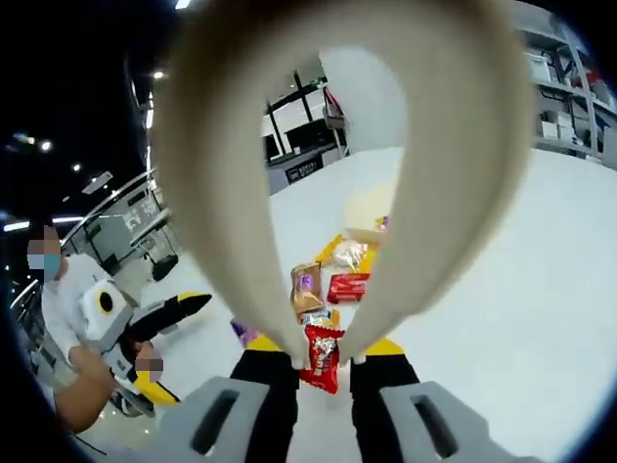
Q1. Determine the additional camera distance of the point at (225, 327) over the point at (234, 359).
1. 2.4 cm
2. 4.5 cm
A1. 2

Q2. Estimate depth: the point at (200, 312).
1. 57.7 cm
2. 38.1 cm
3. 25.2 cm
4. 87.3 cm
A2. 3

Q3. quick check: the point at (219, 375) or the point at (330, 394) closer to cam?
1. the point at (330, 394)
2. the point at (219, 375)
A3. 1

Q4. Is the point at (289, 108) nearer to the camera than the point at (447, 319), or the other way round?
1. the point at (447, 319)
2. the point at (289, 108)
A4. 1

